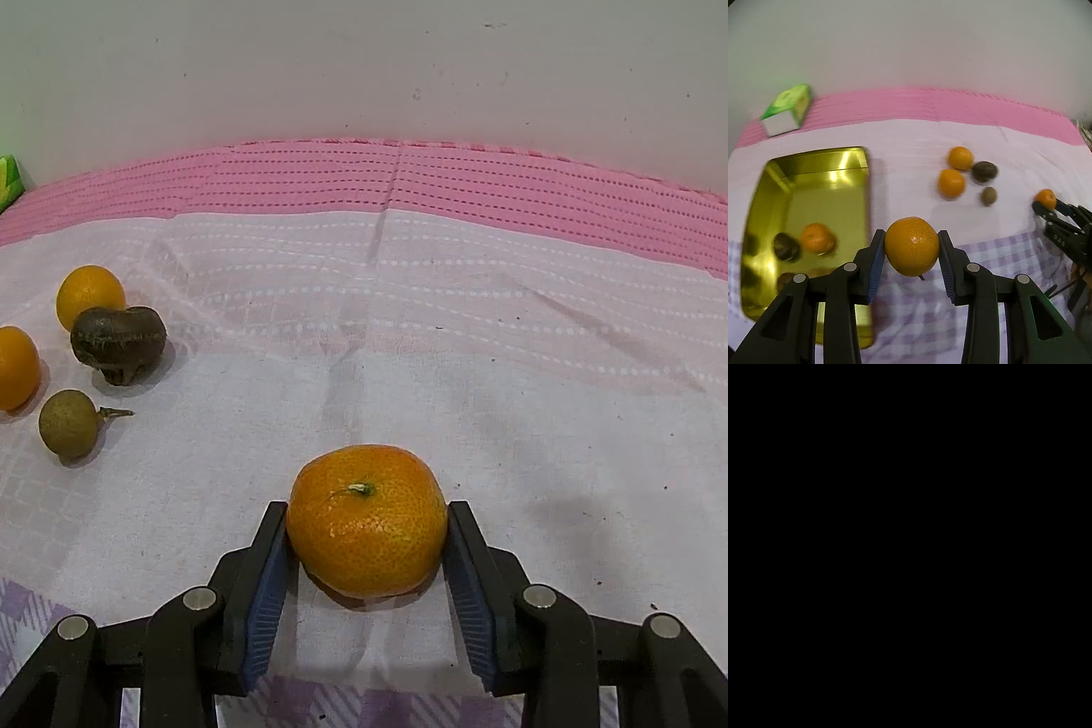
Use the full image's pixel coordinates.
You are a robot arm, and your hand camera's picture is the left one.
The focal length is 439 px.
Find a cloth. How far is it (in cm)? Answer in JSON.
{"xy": [620, 419], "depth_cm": 14.8}
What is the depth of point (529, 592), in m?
0.08
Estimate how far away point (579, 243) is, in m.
0.24
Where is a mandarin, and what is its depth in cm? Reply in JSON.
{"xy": [366, 523], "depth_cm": 9.6}
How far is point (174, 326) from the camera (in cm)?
18.6
